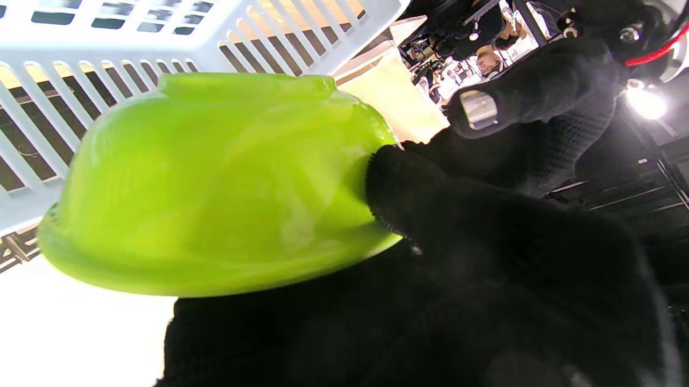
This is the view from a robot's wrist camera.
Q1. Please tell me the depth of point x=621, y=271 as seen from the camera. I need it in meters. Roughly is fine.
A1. around 0.05 meters

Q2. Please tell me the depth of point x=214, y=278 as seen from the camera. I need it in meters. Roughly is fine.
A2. around 0.09 meters

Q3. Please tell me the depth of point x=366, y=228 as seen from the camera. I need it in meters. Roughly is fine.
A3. around 0.10 meters

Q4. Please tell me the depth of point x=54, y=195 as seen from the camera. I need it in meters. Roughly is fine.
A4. around 0.23 meters

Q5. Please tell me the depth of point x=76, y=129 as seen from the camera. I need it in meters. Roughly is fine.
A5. around 0.26 meters

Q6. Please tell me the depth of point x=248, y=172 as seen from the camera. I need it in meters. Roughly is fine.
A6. around 0.10 meters

